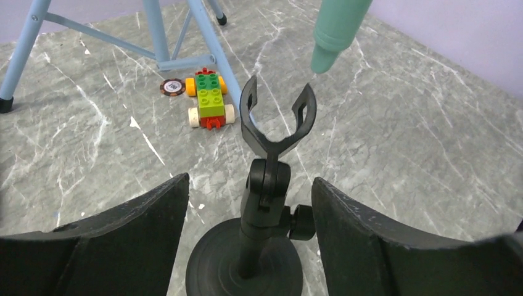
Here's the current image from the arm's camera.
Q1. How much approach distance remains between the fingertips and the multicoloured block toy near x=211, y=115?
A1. Approximately 0.18 metres

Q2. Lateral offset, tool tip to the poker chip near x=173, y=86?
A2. Left by 0.13 metres

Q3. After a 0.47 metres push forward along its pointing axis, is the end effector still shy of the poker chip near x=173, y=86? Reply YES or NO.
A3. NO

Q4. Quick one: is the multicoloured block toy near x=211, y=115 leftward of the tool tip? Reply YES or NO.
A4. YES

